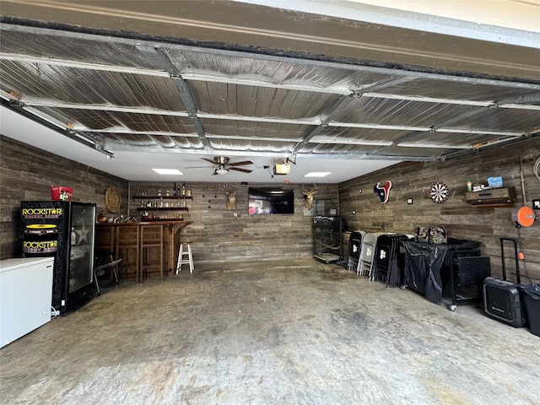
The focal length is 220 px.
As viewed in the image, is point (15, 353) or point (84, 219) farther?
point (84, 219)

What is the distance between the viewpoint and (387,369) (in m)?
2.05

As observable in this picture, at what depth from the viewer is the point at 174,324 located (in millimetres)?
2934

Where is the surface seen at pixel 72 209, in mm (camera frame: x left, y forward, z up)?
(3075, 3422, -111)

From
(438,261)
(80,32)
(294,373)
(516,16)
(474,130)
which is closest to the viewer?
(516,16)

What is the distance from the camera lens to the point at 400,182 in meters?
4.93

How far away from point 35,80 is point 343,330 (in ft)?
12.7

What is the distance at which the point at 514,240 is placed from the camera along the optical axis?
3039 mm

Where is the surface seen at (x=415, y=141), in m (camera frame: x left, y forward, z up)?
(-2.13, 3.22, 0.90)

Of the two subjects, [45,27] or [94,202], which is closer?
[45,27]

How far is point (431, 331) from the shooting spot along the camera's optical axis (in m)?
2.69

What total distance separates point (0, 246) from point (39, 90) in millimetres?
2491

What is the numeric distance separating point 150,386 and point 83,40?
8.52 ft

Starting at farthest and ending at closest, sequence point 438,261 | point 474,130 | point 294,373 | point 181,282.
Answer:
point 181,282, point 438,261, point 474,130, point 294,373

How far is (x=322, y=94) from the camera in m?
1.95

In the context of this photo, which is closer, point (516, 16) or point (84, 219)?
point (516, 16)

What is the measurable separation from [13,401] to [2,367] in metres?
0.67

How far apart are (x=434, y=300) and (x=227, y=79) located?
4259 millimetres

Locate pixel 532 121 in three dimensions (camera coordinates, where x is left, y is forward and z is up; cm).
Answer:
(-305, 255, 94)

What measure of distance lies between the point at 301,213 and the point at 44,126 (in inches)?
245

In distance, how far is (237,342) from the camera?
2510mm

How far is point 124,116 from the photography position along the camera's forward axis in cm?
234

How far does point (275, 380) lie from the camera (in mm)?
1927
